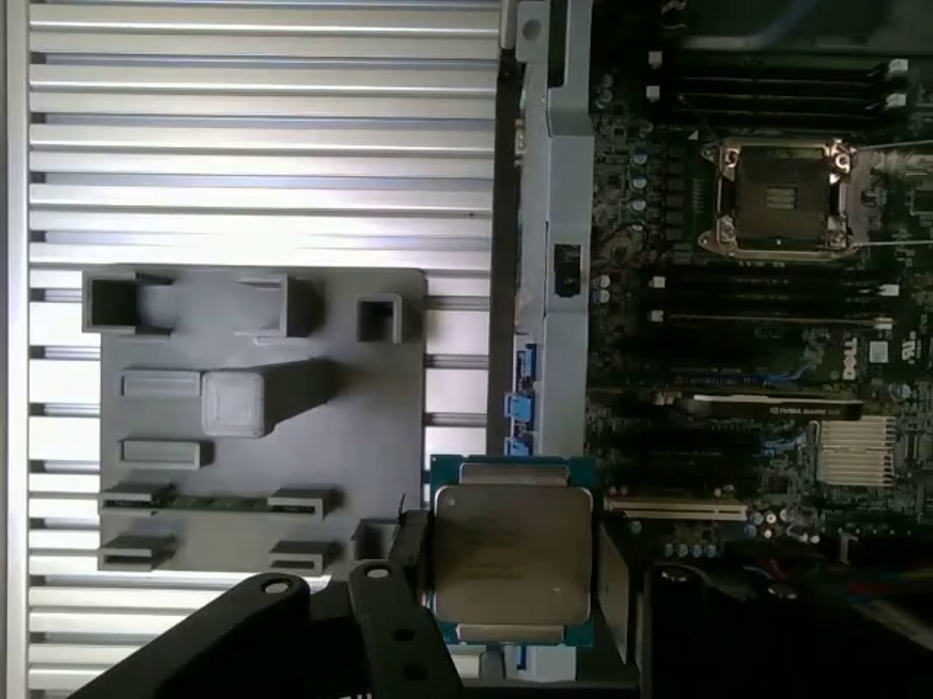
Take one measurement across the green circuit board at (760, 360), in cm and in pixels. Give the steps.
Physical size ≈ 26.1 cm
Endpoints: (760, 125), (760, 536)
Apparent size = 536 − 125 = 411 px
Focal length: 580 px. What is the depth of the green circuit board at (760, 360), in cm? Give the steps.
Depth = focal length × physical size / apparent size = 580 × 26.1 / 411 = 36.8 cm
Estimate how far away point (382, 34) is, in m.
0.381
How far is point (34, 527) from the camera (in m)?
0.397
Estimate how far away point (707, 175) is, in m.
0.361
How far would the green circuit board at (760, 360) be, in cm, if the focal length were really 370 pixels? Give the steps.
Depth = focal length × physical size / apparent size = 370 × 26.1 / 411 = 23.5 cm
